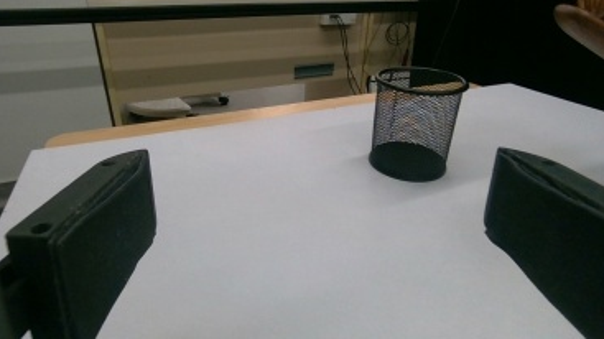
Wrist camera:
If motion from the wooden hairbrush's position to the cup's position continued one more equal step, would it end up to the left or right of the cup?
Left.
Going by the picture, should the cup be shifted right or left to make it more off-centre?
Right.
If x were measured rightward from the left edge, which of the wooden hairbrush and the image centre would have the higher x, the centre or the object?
The object.
